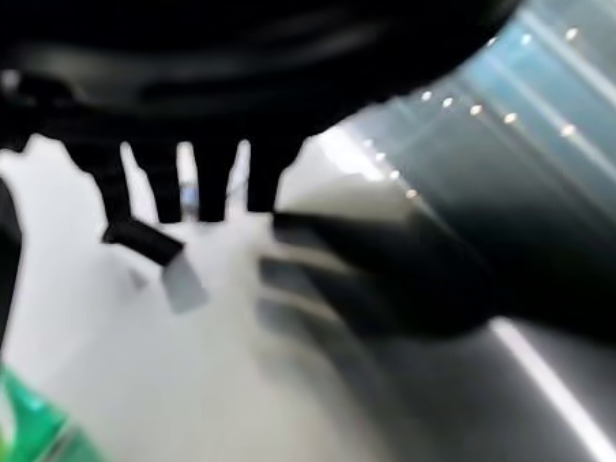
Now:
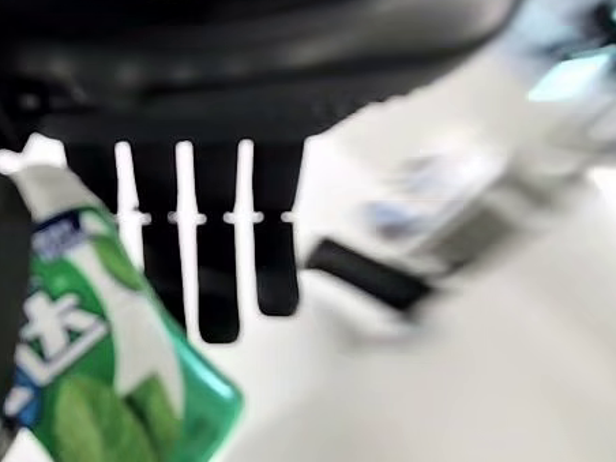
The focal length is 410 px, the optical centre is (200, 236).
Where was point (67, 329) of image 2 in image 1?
out of view
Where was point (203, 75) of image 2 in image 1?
on the gripper
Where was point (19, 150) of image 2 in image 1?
on the gripper
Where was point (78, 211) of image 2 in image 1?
moved
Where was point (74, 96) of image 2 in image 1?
on the gripper
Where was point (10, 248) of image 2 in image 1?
on the gripper
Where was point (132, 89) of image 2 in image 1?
on the gripper
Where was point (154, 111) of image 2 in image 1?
on the gripper
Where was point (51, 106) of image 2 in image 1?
on the gripper
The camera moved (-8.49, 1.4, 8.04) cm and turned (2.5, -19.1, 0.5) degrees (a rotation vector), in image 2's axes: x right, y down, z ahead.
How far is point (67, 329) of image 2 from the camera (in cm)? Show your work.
In image 1: out of view, so can't triangulate
Estimated depth ≈ 8.4 cm
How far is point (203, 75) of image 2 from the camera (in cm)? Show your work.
In image 1: it moves with the camera, so can't triangulate
Estimated depth ≈ 5.7 cm
